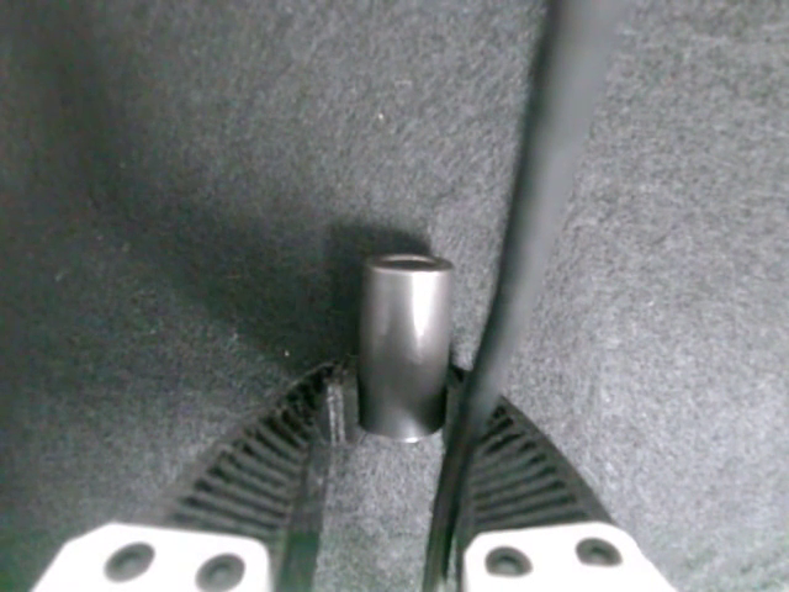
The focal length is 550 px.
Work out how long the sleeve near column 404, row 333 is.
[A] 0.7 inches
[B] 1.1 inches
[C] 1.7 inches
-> C
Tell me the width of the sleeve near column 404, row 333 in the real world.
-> 0.8 inches
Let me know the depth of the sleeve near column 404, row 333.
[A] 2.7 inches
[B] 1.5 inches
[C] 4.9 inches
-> C
